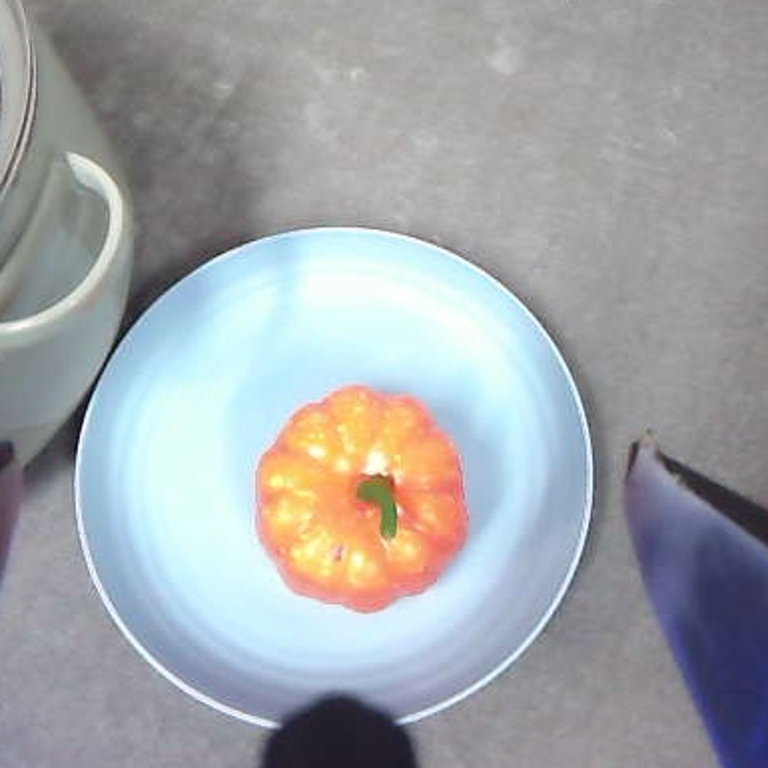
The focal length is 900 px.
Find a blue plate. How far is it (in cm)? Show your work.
Pixel: (192, 413)
Endpoints: (74, 482), (593, 468)
Apparent size = √((593 - 74)² + (482 - 468)²) = 519 px
Actual size ≈ 20.2 cm
Depth = focal length · actual size / apparent size = 900 · 20.2 / 519 = 35.0 cm
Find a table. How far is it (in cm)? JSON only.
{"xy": [571, 56], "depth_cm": 45.6}
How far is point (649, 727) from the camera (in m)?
0.322
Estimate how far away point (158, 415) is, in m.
0.385
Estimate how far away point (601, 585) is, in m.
0.344
